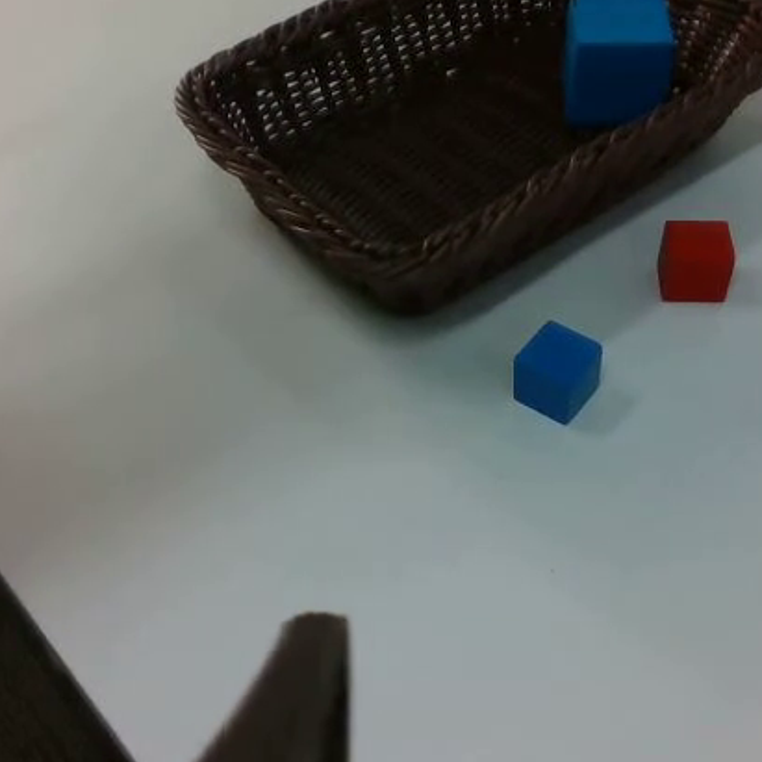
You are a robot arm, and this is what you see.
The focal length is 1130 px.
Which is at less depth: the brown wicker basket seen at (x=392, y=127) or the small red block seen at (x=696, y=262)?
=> The small red block.
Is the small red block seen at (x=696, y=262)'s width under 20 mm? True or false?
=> False.
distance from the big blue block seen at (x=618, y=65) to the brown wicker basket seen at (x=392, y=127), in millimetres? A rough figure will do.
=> About 127 mm.
